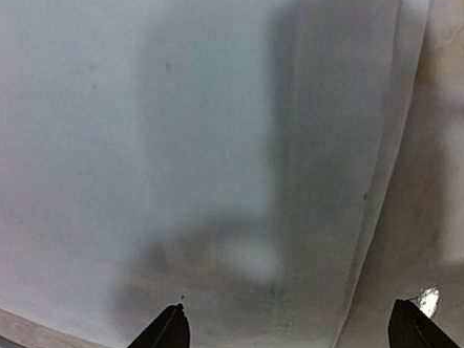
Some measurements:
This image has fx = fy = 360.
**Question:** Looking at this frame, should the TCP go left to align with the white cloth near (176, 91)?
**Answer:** Yes.

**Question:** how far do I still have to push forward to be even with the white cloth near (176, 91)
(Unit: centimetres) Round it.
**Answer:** About 2 cm.

